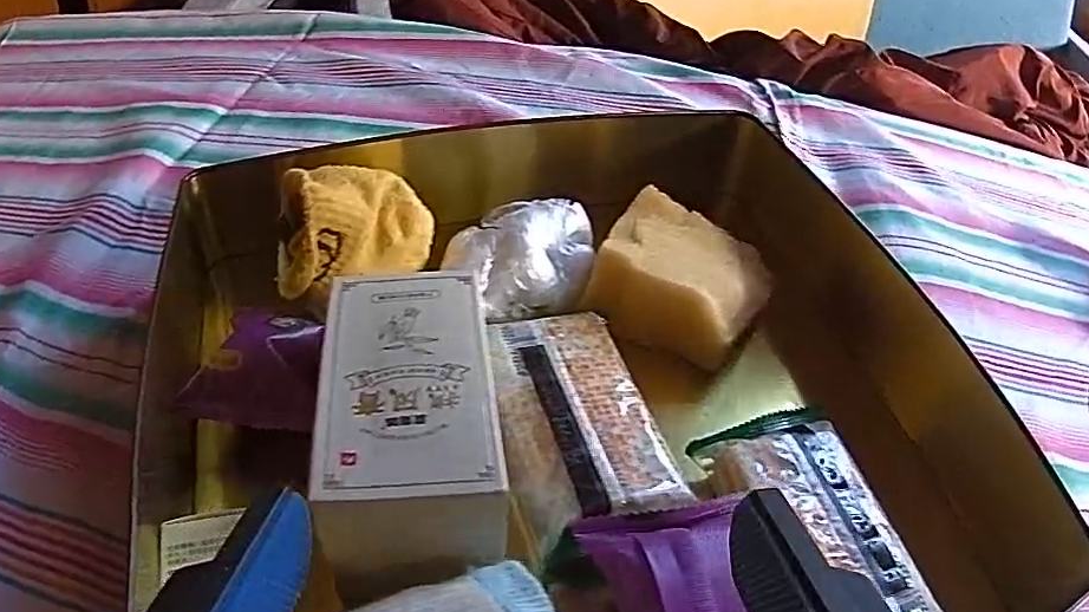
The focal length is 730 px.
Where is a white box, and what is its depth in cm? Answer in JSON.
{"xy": [406, 437], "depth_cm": 19.2}
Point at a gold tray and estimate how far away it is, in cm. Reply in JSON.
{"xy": [853, 342], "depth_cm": 29.7}
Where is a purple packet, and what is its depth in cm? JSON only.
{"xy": [262, 379], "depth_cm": 23.5}
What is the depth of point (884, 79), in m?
0.502
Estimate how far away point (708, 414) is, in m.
0.275
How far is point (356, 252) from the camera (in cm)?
27.4
